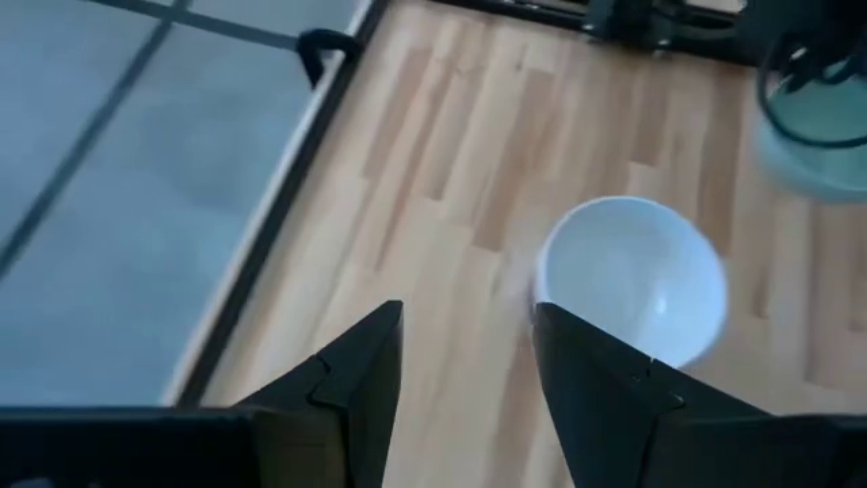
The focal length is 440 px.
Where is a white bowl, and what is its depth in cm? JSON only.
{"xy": [630, 271], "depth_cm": 40.8}
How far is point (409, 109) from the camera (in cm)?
62.8
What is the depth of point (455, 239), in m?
0.556
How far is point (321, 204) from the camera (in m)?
0.578
